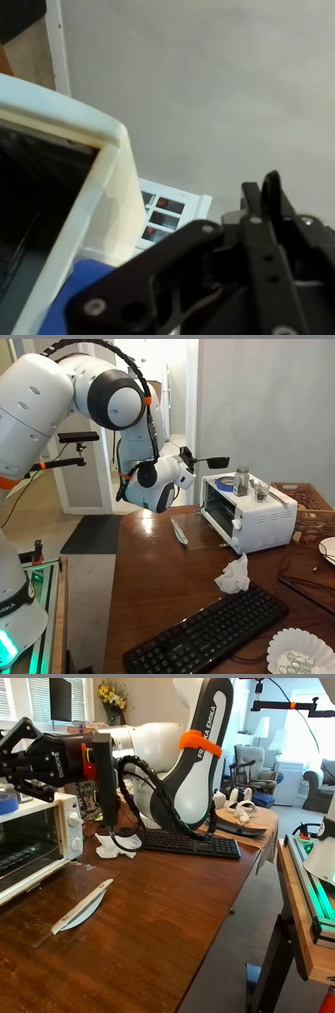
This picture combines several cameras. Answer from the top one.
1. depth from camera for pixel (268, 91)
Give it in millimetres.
About 1654 millimetres.
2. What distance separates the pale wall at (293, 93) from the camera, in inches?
Looks like 63.8 inches.
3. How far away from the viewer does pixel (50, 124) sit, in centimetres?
Depth: 26.6 centimetres.
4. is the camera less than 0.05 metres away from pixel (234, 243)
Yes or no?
no
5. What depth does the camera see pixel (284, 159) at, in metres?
Depth: 1.889 metres.
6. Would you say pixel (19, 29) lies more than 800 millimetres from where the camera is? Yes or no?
yes
